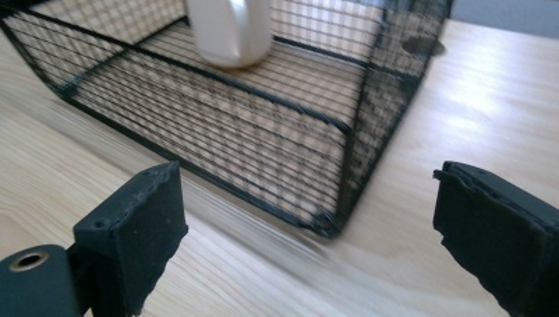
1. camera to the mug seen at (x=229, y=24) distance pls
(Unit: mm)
277 mm.
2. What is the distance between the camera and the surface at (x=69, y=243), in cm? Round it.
21 cm.
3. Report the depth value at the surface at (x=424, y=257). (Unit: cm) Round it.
19 cm.
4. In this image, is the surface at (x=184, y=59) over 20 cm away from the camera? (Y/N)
Y.
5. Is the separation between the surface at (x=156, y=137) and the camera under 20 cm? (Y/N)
N.
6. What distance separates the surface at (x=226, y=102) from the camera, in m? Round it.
0.30 m.
